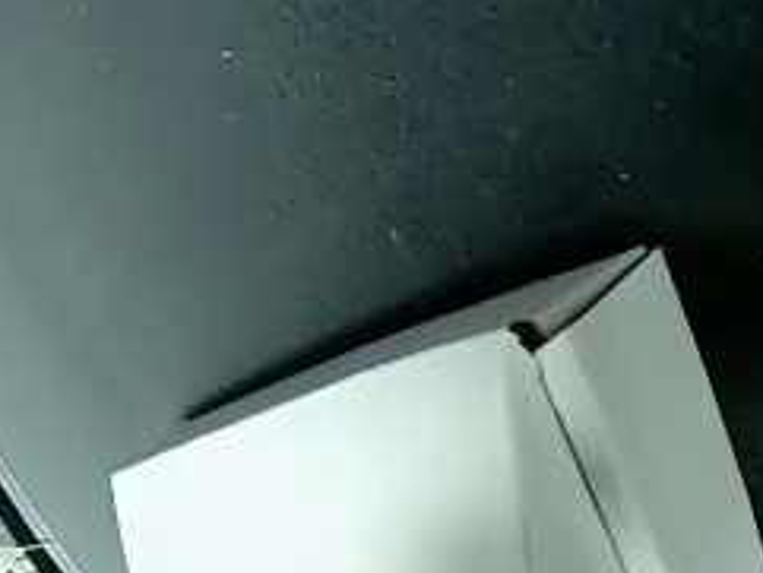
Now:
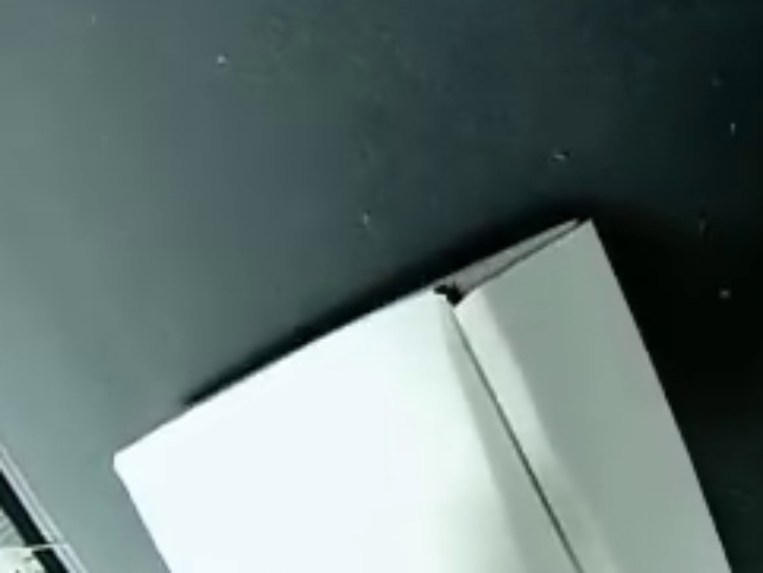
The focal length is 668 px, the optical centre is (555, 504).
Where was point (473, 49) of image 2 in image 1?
[515, 49]
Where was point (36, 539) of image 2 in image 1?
[27, 539]
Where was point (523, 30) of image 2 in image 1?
[574, 31]
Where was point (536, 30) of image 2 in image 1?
[589, 32]
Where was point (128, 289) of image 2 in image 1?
[124, 297]
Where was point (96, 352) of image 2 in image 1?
[90, 360]
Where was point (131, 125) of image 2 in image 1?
[126, 124]
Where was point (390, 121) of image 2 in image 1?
[419, 126]
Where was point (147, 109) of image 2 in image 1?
[143, 107]
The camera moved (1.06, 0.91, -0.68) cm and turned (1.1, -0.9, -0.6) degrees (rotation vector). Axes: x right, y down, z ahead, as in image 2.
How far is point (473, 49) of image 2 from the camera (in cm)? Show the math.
Match in image 1: (515, 49)
Lens distortion: too large to triangulate
Depth ≈ 10.1 cm
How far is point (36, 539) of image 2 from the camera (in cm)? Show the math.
Match in image 1: (27, 539)
Lens distortion: too large to triangulate
Depth ≈ 99.8 cm
